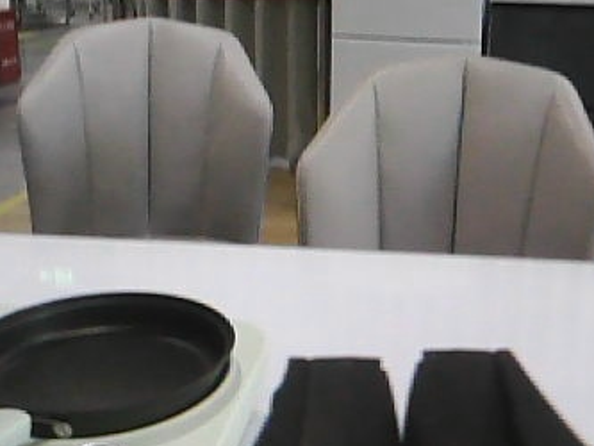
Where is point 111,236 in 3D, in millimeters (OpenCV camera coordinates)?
(-379, 26, 1861)

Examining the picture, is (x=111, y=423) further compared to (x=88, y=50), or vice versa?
(x=88, y=50)

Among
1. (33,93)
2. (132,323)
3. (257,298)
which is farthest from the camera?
(33,93)

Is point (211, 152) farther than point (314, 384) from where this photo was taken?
Yes

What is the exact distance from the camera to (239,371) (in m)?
0.558

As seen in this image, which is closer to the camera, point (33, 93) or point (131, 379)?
point (131, 379)

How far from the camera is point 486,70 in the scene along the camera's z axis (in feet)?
4.456

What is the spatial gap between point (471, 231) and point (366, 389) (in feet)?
4.206

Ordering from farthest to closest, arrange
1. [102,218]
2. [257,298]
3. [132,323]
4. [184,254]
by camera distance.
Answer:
[102,218], [184,254], [257,298], [132,323]

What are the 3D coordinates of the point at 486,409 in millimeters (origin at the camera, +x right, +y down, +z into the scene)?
(22, 21, 100)

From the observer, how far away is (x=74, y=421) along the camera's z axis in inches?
19.04

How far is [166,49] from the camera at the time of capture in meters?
1.830

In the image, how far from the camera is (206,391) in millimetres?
519

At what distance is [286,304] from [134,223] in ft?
3.655

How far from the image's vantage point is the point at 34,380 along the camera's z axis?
0.554m

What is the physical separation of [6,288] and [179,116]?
101.1cm

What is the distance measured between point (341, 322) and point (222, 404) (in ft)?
0.863

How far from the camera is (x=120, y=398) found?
52.9 centimetres

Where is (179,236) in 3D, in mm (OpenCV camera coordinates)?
(-246, 27, 1888)

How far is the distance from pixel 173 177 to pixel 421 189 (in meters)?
0.659

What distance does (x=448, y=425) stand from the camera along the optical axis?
0.098 m

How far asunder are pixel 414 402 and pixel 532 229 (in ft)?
4.075

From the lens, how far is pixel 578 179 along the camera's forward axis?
4.023 feet
